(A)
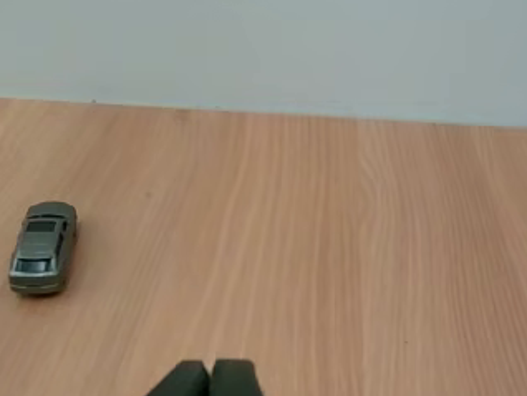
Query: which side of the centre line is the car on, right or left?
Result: Left.
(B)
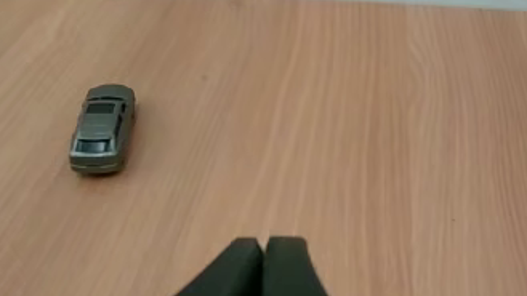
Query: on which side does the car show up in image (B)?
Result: Left.
